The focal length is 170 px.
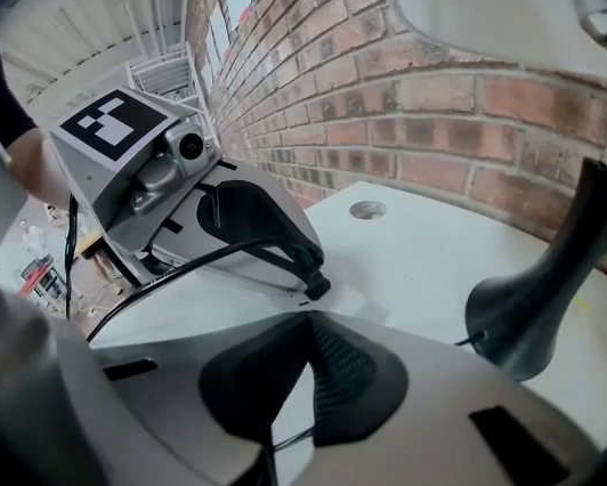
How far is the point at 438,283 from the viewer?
137mm

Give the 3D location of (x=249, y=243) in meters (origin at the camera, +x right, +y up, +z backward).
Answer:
(-0.030, -0.001, -0.095)

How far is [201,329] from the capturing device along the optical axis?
0.166 m

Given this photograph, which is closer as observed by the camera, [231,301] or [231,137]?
[231,301]

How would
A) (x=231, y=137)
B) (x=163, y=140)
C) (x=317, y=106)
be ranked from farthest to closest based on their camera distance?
(x=231, y=137) → (x=317, y=106) → (x=163, y=140)

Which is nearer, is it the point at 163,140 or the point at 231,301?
the point at 163,140

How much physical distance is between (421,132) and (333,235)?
8.18 inches

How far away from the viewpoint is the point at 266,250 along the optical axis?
0.345 feet

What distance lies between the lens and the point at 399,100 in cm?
18.7

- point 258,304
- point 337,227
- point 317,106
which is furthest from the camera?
point 317,106

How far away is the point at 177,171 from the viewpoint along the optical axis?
0.090 m

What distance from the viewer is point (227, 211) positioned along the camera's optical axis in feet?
0.439

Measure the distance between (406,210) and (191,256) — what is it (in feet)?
0.878

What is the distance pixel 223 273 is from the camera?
9.2 cm

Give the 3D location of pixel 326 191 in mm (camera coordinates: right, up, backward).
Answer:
(68, 150, -478)

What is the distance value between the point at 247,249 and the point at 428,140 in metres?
0.283

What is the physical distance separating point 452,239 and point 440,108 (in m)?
0.177

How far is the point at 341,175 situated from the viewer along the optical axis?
0.391 metres

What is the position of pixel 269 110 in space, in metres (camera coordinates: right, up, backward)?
(-0.121, 0.453, -0.484)

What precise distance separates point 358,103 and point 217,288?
37.7 centimetres

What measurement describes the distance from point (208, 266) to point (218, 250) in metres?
0.012

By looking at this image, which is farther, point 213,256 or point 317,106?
point 317,106

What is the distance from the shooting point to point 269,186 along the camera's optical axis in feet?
0.430
